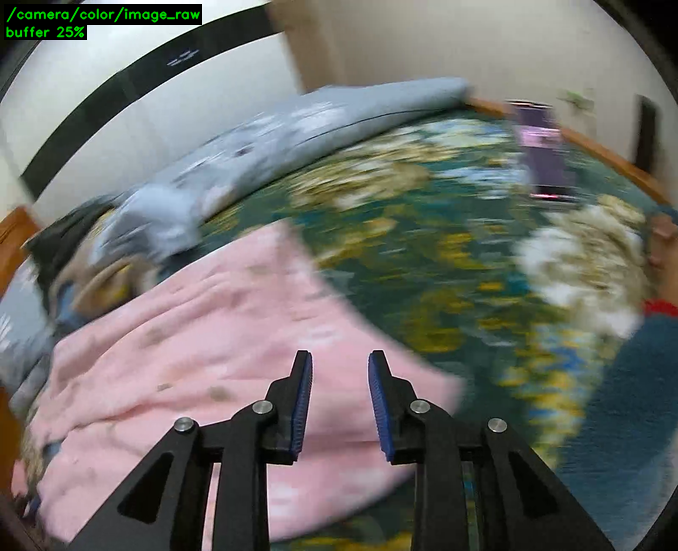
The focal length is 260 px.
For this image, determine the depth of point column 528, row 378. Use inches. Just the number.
6.2
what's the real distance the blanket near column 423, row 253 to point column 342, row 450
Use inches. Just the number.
8.0
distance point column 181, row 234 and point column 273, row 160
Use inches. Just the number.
9.2
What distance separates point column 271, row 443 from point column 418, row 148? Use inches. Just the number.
19.9
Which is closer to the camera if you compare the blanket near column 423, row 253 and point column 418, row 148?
blanket near column 423, row 253
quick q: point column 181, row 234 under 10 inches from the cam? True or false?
false
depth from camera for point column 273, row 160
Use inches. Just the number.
18.3
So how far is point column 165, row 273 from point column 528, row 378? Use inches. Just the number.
21.1
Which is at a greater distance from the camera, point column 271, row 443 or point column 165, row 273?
point column 165, row 273
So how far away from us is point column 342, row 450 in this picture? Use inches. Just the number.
6.5
